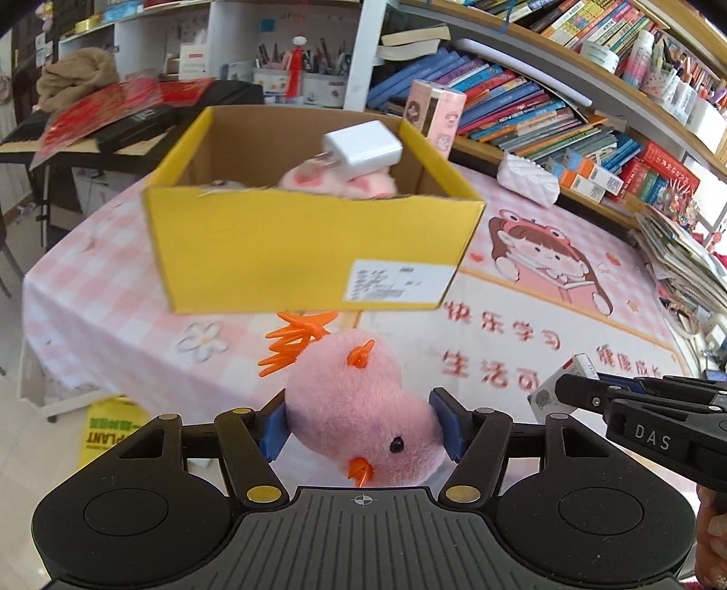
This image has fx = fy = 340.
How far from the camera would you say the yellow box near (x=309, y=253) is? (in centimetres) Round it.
I'd say 23 centimetres.
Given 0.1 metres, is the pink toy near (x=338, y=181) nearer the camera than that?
no
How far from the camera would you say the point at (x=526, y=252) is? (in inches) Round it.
17 inches or so.
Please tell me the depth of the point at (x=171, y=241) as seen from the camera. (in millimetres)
Maybe 198 millimetres.
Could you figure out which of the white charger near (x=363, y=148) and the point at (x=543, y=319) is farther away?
The point at (x=543, y=319) is more distant.
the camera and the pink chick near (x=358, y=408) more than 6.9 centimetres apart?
yes
